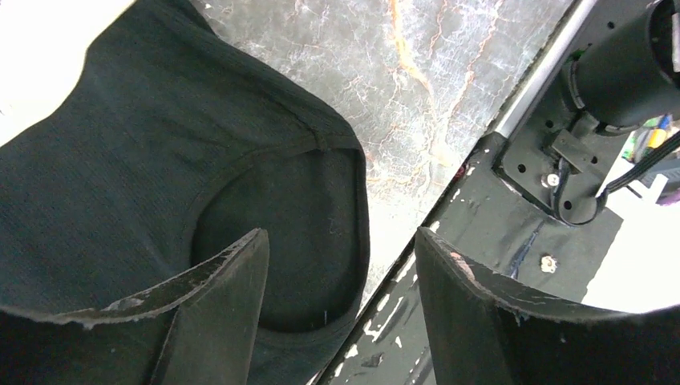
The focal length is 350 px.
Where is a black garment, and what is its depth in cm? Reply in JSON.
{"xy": [190, 151], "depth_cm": 19.6}
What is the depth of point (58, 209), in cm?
18.1
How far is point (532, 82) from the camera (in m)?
0.250
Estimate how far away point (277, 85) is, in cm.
20.2
